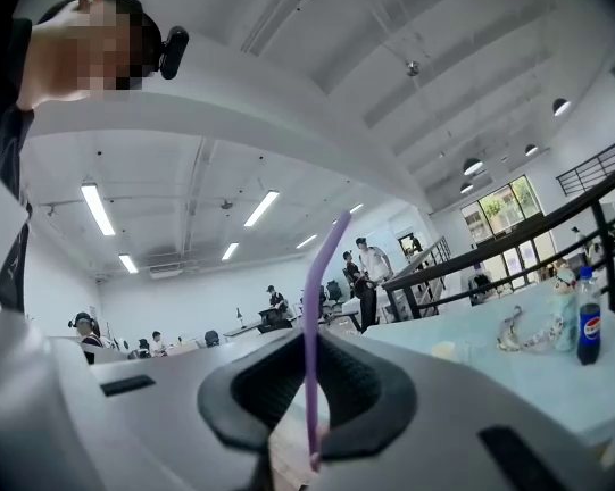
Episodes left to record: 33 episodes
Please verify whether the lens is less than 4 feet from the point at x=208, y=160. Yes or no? no
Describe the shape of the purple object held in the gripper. It is a long, thin stick shape with a bend toward its upper end.
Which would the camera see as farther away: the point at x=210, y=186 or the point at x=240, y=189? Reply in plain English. In terms of distance to the camera, between the point at x=210, y=186 and the point at x=240, y=189 the larger belongs to the point at x=240, y=189.
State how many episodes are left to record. 33 episodes
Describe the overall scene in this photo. A wide-angle view shows a large white room with a high ceiling, several people in the background and a gripper in the foreground. A person wearing a device on their head leans in at the upper left, and a light-coloured tabletop with a bottle on it is at the right. Black railings and a tall window are visible beyond the table.
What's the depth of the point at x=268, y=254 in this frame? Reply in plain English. The estimated depth of the point at x=268, y=254 from the camera is 20.8 feet.
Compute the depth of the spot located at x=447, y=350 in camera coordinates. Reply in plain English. The camera is separated from the spot located at x=447, y=350 by 1.2 feet.
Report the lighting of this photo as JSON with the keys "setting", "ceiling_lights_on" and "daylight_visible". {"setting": "indoor", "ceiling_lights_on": true, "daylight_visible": true}
